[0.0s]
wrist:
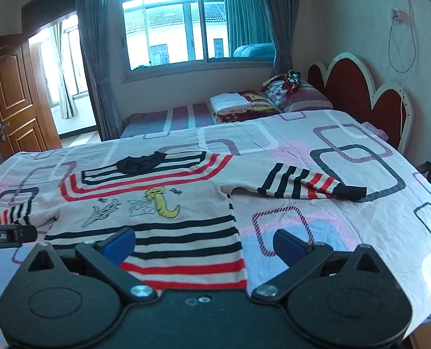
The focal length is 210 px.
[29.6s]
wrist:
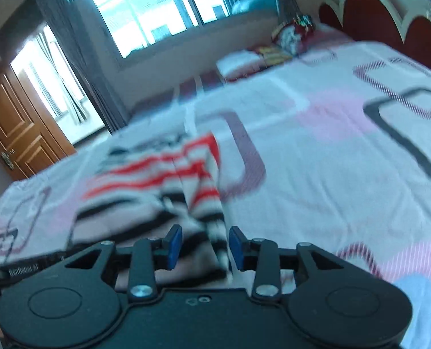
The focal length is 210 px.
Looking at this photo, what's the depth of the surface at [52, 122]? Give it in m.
1.97 m
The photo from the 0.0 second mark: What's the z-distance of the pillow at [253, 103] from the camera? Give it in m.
1.66 m
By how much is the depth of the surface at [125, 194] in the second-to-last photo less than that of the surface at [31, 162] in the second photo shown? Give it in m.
1.07 m
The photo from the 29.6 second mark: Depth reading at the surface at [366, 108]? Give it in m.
0.30 m
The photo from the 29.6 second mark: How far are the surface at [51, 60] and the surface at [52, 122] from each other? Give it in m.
1.66 m
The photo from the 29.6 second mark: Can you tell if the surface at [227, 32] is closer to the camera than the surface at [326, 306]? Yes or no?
no
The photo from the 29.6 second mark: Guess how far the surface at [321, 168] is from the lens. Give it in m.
0.25 m
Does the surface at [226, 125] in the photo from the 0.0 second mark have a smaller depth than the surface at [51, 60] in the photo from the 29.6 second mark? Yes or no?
yes
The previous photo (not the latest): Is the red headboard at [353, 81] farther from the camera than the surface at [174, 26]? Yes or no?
no
